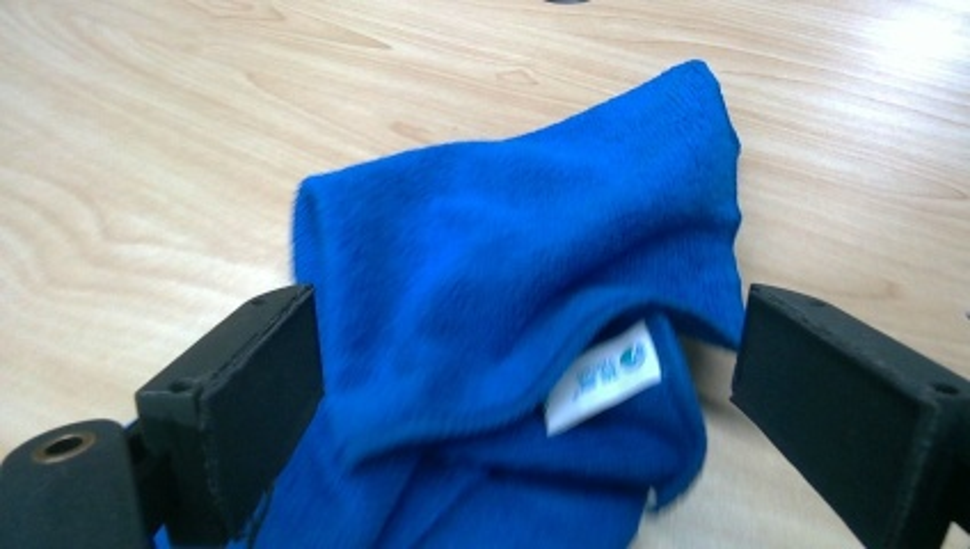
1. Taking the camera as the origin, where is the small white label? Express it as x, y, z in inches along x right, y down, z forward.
1.2, 1.1, 5.2
